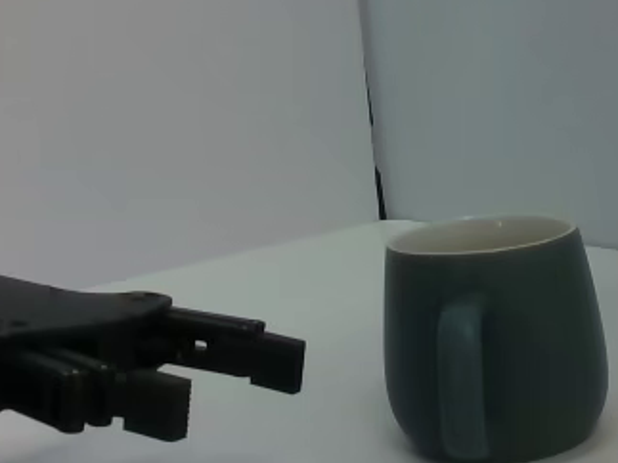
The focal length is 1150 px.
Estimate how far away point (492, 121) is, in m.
0.917
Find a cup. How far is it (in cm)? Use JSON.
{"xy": [494, 339], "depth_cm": 45.8}
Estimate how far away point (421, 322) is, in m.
0.470
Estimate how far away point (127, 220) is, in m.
0.941
